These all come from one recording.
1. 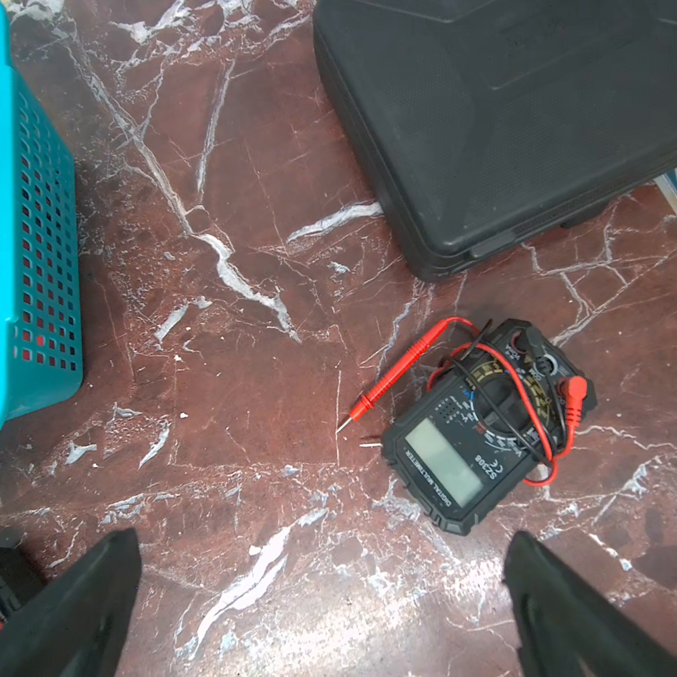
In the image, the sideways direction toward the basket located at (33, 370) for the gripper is left.
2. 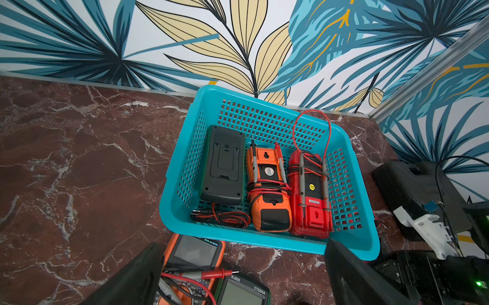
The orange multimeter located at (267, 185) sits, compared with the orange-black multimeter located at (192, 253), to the right in the photo.
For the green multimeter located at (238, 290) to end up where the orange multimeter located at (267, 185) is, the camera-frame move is 5.5 centimetres right, 13.8 centimetres up and 7.7 centimetres forward.
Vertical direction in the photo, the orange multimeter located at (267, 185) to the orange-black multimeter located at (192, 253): down.
